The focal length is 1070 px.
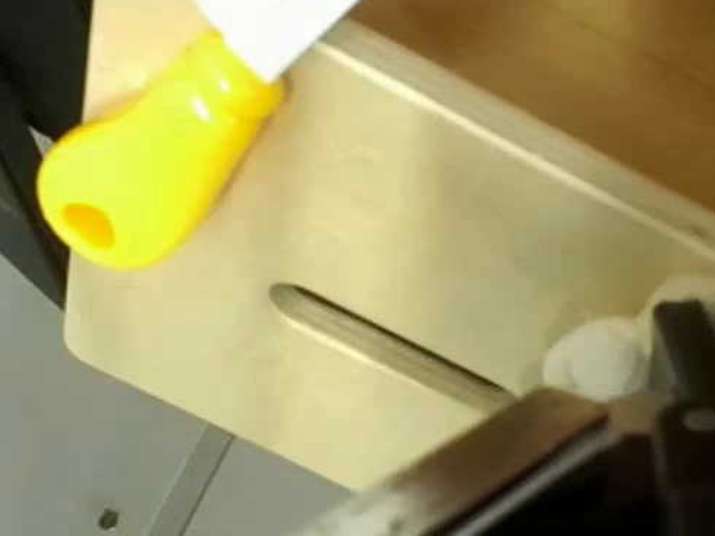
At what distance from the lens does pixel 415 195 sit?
0.189 m

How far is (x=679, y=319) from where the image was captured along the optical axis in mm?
149

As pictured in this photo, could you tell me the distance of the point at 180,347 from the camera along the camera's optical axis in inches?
10.58

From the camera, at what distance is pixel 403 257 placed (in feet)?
0.669

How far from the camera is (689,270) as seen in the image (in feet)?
0.566

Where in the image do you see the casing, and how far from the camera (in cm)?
[435,216], 19.1 cm

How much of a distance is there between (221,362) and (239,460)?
1111mm

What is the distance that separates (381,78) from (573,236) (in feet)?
0.136

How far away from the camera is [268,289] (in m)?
0.232

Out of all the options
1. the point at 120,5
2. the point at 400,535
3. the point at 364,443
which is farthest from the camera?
the point at 364,443

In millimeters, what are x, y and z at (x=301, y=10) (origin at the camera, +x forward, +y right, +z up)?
(160, -8, 37)

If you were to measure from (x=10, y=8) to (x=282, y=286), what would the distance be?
29.5cm

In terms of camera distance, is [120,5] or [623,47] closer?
[120,5]

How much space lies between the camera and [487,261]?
0.194 m

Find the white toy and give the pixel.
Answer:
[601,358]

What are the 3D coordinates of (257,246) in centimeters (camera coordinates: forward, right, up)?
(22.2, -1.9, 0.4)

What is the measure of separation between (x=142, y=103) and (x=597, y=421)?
0.103 meters

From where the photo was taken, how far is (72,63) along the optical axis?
503 millimetres

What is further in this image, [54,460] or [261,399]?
[54,460]
